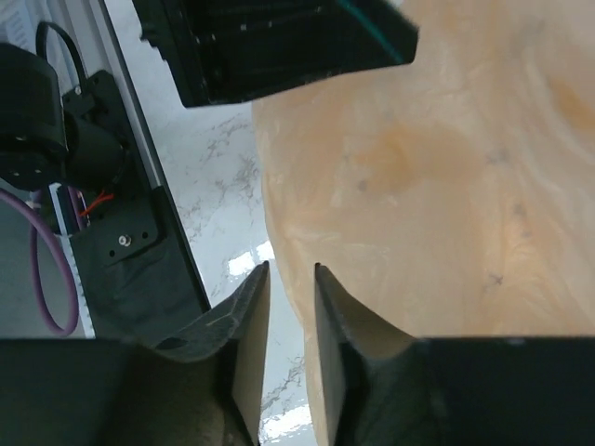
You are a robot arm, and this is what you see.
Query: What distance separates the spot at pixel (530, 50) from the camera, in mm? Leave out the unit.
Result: 268
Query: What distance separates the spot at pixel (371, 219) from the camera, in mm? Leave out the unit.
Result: 286
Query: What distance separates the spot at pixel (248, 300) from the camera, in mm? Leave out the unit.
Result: 104
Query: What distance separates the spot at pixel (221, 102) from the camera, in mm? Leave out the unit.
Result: 136
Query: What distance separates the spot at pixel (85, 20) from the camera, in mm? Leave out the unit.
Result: 405
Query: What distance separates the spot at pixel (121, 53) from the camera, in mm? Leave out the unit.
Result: 388
